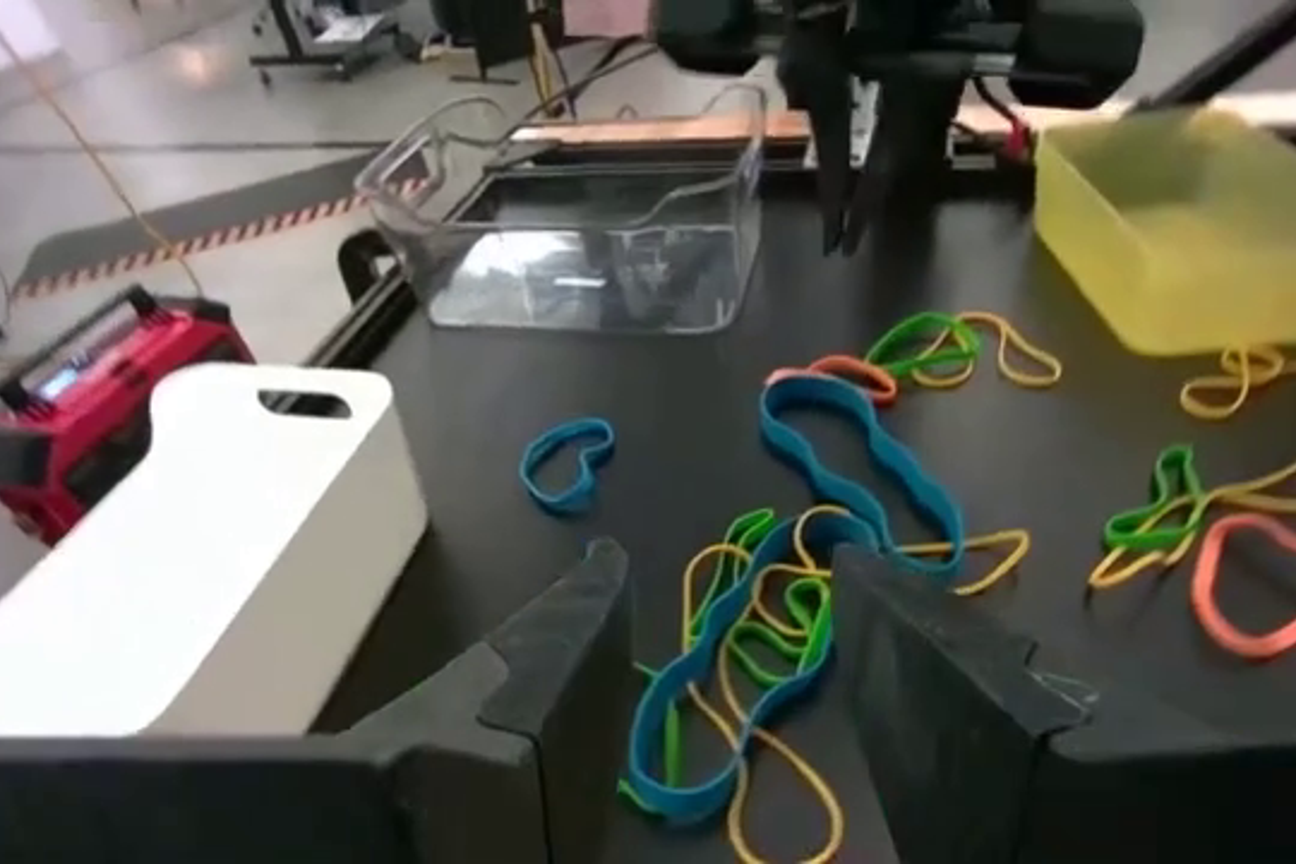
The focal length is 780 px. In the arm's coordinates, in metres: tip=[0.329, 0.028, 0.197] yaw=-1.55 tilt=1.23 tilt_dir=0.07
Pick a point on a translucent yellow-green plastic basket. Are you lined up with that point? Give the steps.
Translucent yellow-green plastic basket: pixel (1242, 279)
Spot straight below the gripper: below the image
Gap right in the image ≈ 0.270 m
Gap up in the image ≈ 0.287 m
Image right, in the arm's axes = (cos(yaw), sin(yaw)) = (cos(-1.55), sin(-1.55)) = (0.021, -1.000)
Image up, in the arm's axes = (-sin(yaw), cos(yaw)) = (1.000, 0.021)
Move = gap right × image right + gap up × image up = 0.270 × (0.021, -1.000) + 0.287 × (1.000, 0.021) = (0.293, -0.264) m
New position = tip + move = (0.329, 0.028) + (0.293, -0.264) = (0.622, -0.236) m
Distance to move = √(0.293² + (-0.264)²) = 0.394 m
Lined up (within 0.02 m)? 0.394 ≥ 0.02, so no
